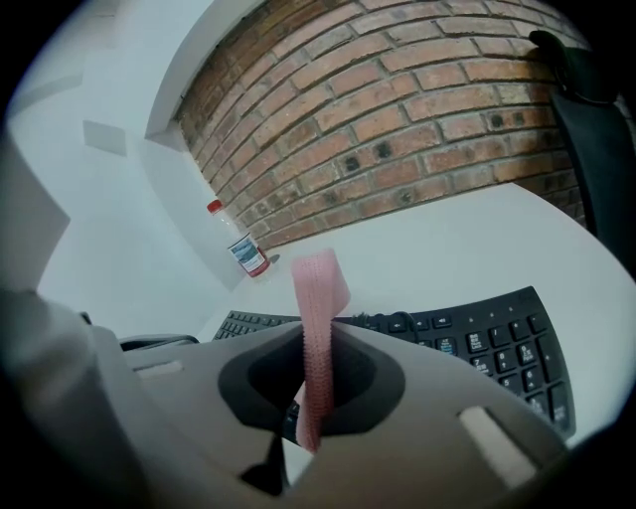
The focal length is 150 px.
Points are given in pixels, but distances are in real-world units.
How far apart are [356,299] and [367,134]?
0.336 meters

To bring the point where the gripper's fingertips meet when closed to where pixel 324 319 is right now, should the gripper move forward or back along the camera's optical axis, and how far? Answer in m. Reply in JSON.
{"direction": "back", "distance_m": 0.022}

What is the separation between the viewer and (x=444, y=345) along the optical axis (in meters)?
0.081

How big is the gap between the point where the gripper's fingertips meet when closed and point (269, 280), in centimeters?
27.5

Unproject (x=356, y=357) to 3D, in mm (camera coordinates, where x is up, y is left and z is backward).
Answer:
(-52, -19, -64)

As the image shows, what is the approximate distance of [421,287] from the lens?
0.526ft

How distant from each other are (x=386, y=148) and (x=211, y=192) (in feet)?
2.074

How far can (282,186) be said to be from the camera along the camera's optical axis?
1.359 feet

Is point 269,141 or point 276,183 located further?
point 276,183

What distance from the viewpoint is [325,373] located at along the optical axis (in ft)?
0.257

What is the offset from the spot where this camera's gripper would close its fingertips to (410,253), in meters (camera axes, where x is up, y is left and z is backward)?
(0.051, -0.154, -0.109)

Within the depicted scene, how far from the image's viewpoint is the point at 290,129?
1.025 ft

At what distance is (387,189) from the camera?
32.8 cm

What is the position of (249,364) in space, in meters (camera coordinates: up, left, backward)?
(-0.045, 0.027, -0.049)

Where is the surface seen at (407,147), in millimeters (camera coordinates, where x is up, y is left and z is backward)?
(225, -195, -258)

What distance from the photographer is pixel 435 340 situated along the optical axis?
0.088 metres

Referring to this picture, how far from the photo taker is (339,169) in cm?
33.9

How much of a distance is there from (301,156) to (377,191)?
0.691 feet

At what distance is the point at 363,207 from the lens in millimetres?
375

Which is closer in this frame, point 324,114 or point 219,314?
point 324,114

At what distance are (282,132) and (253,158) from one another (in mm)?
123

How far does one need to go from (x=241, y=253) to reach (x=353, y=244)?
0.808ft

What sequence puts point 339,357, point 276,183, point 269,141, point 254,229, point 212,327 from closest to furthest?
point 339,357, point 212,327, point 269,141, point 276,183, point 254,229

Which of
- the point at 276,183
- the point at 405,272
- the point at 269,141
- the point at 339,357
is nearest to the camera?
the point at 339,357

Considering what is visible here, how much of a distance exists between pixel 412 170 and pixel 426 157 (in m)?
0.043

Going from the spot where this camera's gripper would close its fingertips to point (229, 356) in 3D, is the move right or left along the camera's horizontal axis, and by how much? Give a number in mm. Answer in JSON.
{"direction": "left", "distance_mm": 30}

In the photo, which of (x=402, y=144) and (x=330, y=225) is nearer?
(x=402, y=144)
